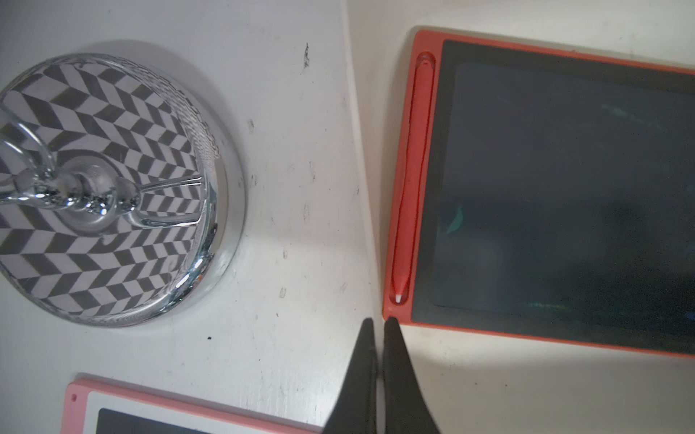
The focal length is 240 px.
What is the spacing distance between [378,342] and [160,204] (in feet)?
0.529

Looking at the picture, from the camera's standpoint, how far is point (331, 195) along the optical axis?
0.172m

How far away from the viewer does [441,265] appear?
0.149m

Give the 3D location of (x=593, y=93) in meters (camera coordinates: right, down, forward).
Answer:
(0.137, -0.070, 0.140)

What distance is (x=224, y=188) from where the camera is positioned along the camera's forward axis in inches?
6.15

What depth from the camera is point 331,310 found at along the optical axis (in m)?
0.160

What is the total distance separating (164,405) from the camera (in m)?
0.163

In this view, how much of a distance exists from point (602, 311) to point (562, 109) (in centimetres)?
11.4

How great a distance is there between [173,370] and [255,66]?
206 millimetres

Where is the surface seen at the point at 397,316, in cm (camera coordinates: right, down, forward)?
(2.5, 5.5, 15.0)

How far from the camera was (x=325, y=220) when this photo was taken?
0.558 feet

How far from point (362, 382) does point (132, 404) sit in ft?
0.651

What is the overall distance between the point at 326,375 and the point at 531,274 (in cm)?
14.0

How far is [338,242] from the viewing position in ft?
0.547

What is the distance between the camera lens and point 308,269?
0.163 m

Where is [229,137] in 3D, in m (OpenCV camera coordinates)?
(-0.088, -0.054, 0.168)

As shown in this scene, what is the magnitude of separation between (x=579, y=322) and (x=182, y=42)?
1.043 feet

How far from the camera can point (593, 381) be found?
0.467 feet
